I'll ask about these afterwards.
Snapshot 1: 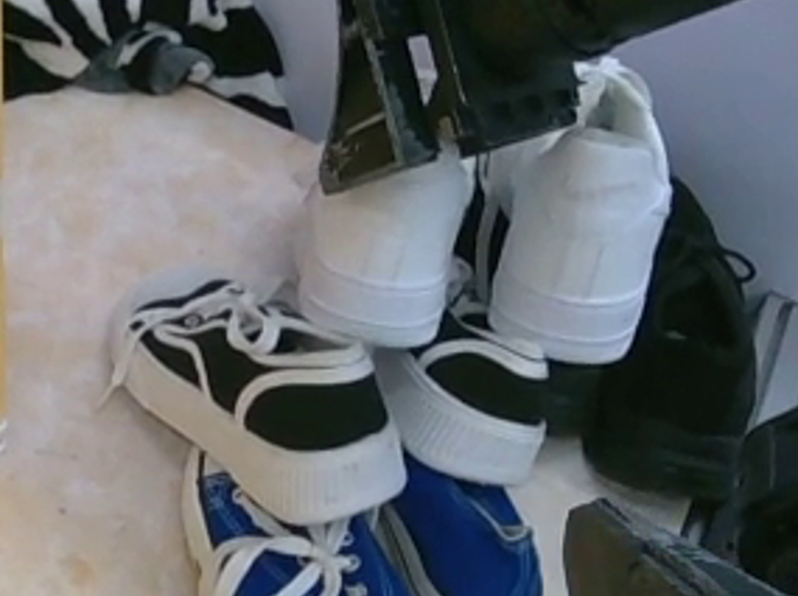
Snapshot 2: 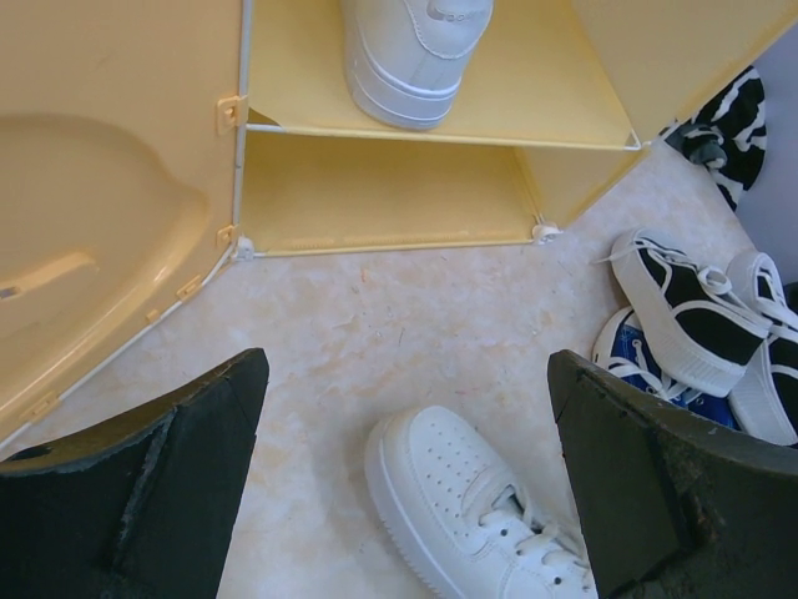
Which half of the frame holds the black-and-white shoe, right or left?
right
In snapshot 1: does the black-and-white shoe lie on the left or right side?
left
